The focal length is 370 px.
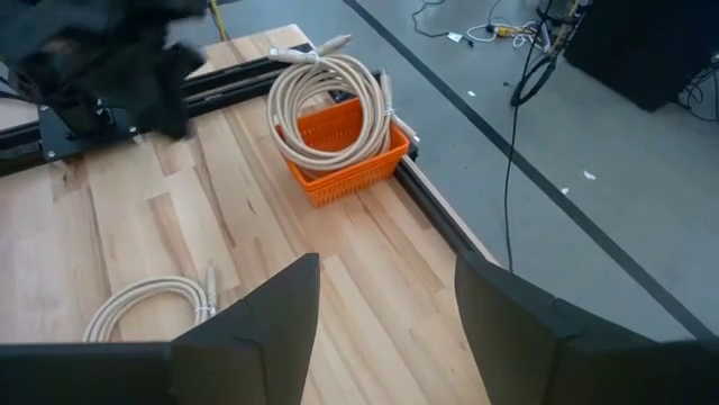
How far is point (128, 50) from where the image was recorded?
280 mm

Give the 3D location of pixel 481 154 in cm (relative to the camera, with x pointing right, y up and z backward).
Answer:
(58.4, 23.9, -171.6)

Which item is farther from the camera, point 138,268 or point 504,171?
point 504,171

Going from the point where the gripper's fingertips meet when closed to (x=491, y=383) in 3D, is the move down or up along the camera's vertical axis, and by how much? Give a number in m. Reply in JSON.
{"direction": "down", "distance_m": 0.023}

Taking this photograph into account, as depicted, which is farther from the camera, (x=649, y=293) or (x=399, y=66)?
(x=399, y=66)

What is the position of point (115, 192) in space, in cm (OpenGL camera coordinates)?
(-33.2, 1.7, -49.5)

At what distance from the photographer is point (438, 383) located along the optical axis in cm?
37.9

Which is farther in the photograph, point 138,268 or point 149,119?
point 138,268

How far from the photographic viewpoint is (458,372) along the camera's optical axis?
38.6 cm

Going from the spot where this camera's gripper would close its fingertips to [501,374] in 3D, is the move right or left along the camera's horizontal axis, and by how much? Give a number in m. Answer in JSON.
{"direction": "right", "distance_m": 0.021}

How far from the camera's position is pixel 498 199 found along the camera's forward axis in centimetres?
156.9

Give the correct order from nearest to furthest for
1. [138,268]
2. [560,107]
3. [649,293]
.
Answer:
[138,268], [649,293], [560,107]

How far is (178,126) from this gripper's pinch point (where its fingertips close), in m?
0.288

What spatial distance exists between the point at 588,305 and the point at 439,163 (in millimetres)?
805

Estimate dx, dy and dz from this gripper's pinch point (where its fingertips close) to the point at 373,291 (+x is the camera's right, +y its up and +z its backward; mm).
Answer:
(8, -84, -324)

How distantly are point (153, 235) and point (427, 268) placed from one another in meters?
0.349

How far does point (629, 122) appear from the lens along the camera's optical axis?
1.893 metres

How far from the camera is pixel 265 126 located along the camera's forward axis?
57.9 cm

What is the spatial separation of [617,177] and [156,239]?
6.249 feet

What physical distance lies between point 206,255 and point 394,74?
1.802 metres

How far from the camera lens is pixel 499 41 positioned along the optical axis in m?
2.265

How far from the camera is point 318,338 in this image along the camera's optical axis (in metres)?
0.400

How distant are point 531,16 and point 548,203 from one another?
5.120ft

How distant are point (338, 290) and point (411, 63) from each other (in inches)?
75.70

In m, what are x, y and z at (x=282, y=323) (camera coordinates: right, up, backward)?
(-0.014, -0.021, -0.066)

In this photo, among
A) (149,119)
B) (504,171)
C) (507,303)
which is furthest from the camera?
(504,171)

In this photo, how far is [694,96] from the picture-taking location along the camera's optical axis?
202.3 cm
